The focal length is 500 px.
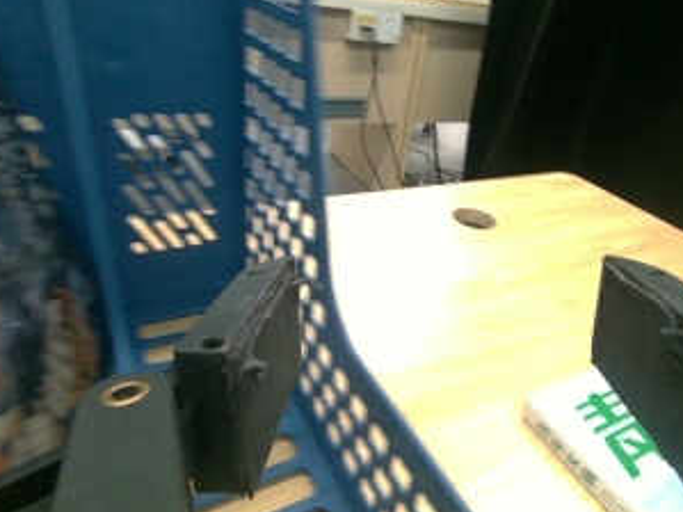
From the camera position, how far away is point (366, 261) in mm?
436

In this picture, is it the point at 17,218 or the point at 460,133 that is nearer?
the point at 17,218

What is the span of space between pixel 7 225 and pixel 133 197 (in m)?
0.084

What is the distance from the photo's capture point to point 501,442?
10.99 inches

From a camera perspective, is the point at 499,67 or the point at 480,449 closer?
the point at 480,449

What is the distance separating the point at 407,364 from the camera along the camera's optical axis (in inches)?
12.98

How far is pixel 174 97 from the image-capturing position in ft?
0.926

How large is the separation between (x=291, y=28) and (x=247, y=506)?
0.217 meters

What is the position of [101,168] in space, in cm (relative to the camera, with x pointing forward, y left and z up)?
(28.6, 13.0, 4.8)

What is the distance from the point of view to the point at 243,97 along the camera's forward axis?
28.7 cm

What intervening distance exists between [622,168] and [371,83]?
0.848 meters

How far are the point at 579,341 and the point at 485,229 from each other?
0.578ft

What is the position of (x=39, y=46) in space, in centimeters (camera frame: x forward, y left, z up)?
(24.4, 13.8, 9.6)

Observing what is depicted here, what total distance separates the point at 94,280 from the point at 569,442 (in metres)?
0.283

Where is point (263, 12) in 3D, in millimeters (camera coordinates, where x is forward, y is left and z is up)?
(234, 35, 113)

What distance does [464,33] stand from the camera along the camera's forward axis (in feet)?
5.463

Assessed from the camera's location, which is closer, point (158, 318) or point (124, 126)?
point (124, 126)

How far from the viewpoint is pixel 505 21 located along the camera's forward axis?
1409 millimetres

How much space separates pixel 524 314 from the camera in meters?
0.387

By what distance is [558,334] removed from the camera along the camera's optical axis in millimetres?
369

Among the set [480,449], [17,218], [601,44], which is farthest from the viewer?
[601,44]

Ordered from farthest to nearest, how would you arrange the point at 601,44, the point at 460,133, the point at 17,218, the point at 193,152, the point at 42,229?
1. the point at 460,133
2. the point at 601,44
3. the point at 193,152
4. the point at 42,229
5. the point at 17,218

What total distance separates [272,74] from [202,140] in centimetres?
7.9
